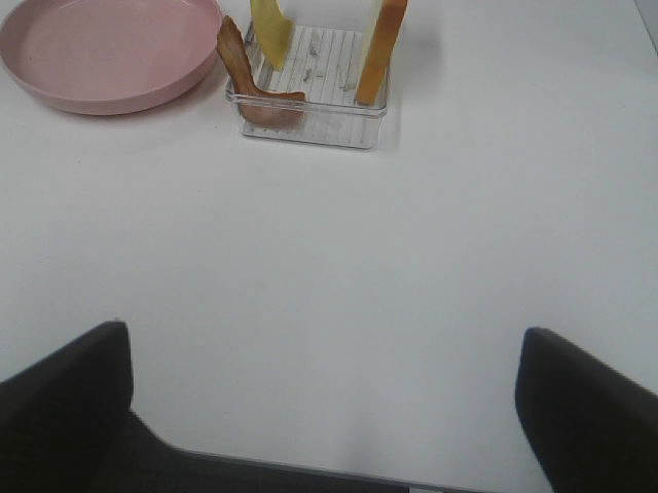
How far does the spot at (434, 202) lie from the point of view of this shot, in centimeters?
Roughly 41.6cm from the viewpoint.

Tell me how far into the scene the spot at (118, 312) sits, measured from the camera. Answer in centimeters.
Its depth is about 35.4cm.

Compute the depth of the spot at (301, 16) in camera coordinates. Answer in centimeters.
About 55.6cm.

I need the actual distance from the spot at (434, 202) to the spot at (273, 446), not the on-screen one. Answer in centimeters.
Estimated: 21.9cm.

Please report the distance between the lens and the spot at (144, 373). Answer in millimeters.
Roughly 330mm.

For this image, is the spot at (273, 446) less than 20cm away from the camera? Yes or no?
no

